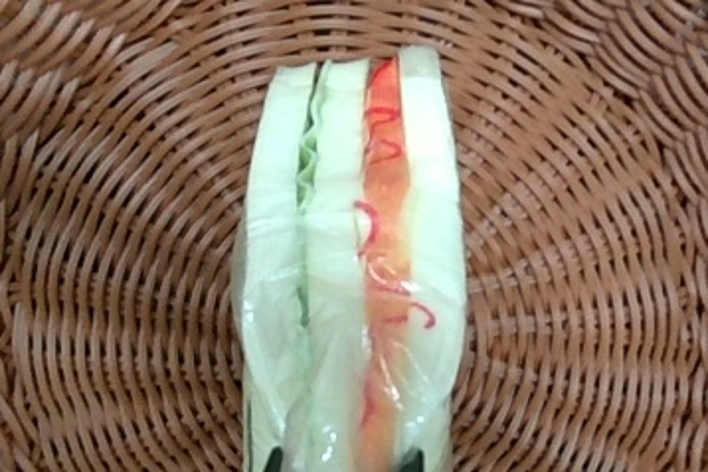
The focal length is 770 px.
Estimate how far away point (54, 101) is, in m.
0.23
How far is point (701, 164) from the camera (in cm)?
22.6
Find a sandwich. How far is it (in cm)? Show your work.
Position in the image: (356, 273)
Edges: (244, 376), (457, 376)
Apparent size = 457 - 244 = 213 px
Real size ≈ 4.4 cm
Distance from the camera = focal length * real size / apparent size = 770 * 4.4 / 213 = 15.9 cm
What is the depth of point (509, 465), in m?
0.25
